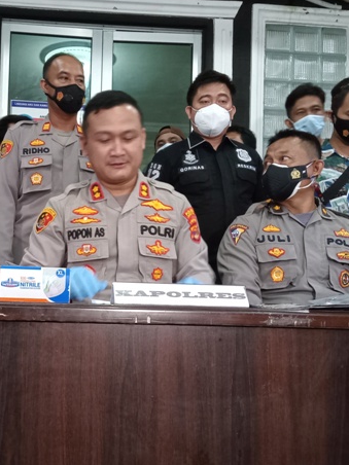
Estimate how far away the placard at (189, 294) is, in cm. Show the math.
Edge pixels: (112, 294), (247, 296)
True size ≈ 30.5 cm
Size in the image = sqrt((247 - 112)^2 + (296 - 294)^2) = 135 px
Focal length ≈ 670 px
Distance = focal length * true size / size in the image = 670 * 30.5 / 135 = 151.4 cm
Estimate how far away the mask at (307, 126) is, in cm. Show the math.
Edge pixels: (293, 126), (325, 126)
True size ≈ 13.8 cm
Size in the image = 325 - 293 = 32 px
Distance = focal length * true size / size in the image = 670 * 13.8 / 32 = 288.9 cm
